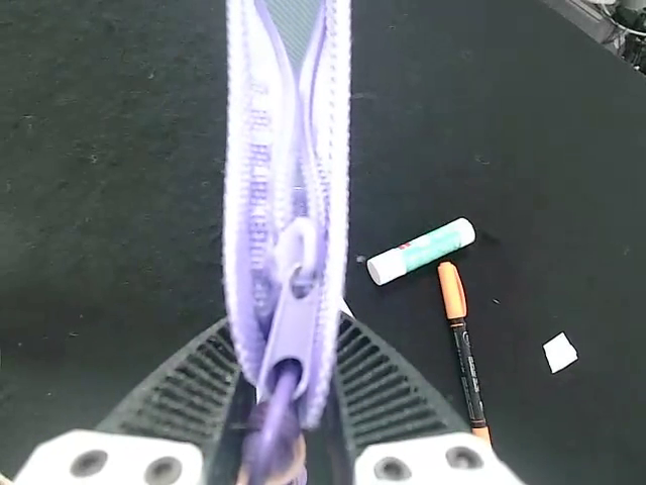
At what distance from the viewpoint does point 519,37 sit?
40.0 centimetres

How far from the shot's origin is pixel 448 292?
32.8 centimetres

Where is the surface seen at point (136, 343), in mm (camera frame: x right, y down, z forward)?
(-117, 69, 298)

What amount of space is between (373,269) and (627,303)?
7.93 inches

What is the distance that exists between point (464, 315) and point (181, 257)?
0.204m

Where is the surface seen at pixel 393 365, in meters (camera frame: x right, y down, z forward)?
(0.017, 0.028, 0.100)

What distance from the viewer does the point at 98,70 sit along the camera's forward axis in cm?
34.2

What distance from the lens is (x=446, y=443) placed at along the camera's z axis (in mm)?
79

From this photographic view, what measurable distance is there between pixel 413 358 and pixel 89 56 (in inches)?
12.76

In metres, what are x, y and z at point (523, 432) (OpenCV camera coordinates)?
(0.143, 0.135, 0.318)

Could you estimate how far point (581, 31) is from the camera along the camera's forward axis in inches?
16.18

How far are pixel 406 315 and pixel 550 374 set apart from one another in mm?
113

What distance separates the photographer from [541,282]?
0.346 metres

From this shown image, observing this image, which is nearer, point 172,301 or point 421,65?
point 172,301

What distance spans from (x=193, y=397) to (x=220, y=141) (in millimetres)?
273

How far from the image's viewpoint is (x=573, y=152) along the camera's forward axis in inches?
14.90

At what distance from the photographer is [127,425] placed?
0.274 ft

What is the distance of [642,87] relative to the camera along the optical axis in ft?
1.325

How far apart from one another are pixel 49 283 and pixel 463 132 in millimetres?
321
